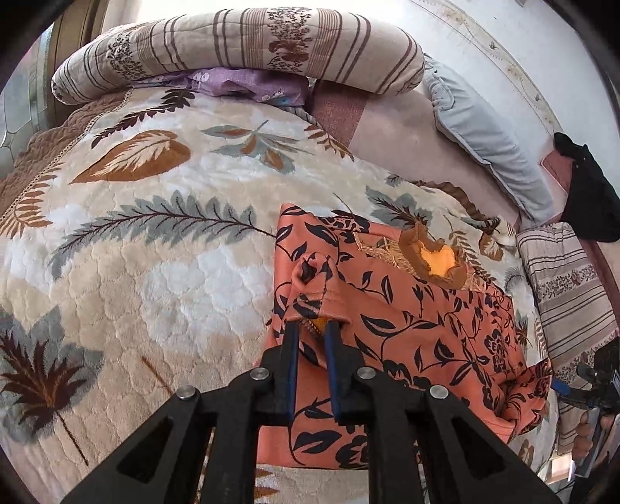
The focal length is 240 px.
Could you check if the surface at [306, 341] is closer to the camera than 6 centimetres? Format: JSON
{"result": false}
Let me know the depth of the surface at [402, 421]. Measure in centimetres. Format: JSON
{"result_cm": 5.4}
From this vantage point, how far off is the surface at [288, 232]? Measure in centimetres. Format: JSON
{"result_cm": 21.4}
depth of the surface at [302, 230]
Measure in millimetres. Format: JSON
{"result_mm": 221}
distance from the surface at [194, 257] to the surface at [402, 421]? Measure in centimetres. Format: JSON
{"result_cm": 19.7}
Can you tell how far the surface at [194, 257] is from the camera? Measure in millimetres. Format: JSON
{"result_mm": 193}
